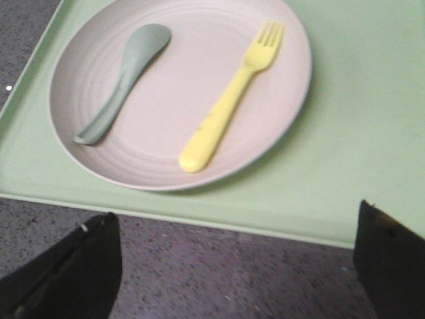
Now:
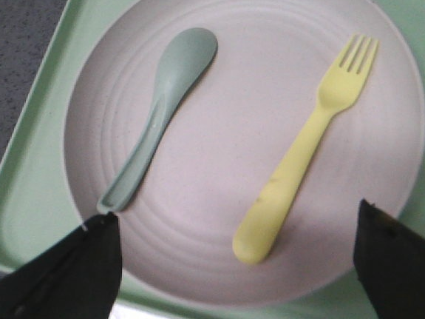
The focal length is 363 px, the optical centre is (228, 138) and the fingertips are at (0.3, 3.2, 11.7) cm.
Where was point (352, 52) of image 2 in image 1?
[267, 33]
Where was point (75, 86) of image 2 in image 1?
[59, 60]
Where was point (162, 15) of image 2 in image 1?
[129, 16]
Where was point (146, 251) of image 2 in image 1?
[112, 170]
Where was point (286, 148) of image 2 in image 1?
[220, 97]
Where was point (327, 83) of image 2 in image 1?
[249, 53]
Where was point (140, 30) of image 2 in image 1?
[112, 25]
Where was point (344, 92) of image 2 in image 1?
[261, 59]
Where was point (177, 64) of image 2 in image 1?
[140, 47]
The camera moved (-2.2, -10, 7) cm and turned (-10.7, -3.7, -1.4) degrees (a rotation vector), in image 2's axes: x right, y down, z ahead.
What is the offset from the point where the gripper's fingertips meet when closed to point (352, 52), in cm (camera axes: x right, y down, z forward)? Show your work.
Same point in image 1: (267, 33)
Lens distortion: small
Without the rotation = (267, 33) rotated by (10.7, 3.7, 1.4) degrees = (299, -46)
Disparity in y = -46 − 52 = -98 px
Pixels from centre = -46 − 138 = -184 px
Depth = (focal length × move down − pixels from centre × move ahead) / disparity = (363 × (-10) − (-184) × 7) / (-98) = (-3630 − (-1288)) / (-98) = -2342 / (-98) = 23.9 cm
Right of the camera = (x − centre x) × depth / focal length = (352 − 228) × 23.9 / 363 = 8.2 cm
Down from the camera = (y − centre y) × depth / focal length = (52 − 138) × 23.9 / 363 = -5.7 cm
Offset = (right, down, depth) − fingertips = (8.2, -5.7, 23.9) − (0.3, 3.2, 11.7) = (7.9, -8.9, 12.2) cm
Between the fingers? no
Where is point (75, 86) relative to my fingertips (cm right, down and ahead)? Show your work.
Same point in image 1: (59, 60)
Lens distortion: small
Without the rotation = (59, 60) rotated by (10.7, 3.7, 1.4) degrees = (80, -16)
Disparity in y = -16 − 86 = -102 px
Pixels from centre = -16 − 138 = -154 px
Depth = (focal length × move down − pixels from centre × move ahead) / disparity = (363 × (-10) − (-154) × 7) / (-102) = (-3630 − (-1078)) / (-102) = -2552 / (-102) = 25.0 cm
Right of the camera = (x − centre x) × depth / focal length = (75 − 228) × 25.0 / 363 = -10.5 cm
Down from the camera = (y − centre y) × depth / focal length = (86 − 138) × 25.0 / 363 = -3.6 cm
Offset = (right, down, depth) − fingertips = (-10.5, -3.6, 25.0) − (0.3, 3.2, 11.7) = (-10.8, -6.8, 13.3) cm
Between the fingers? no
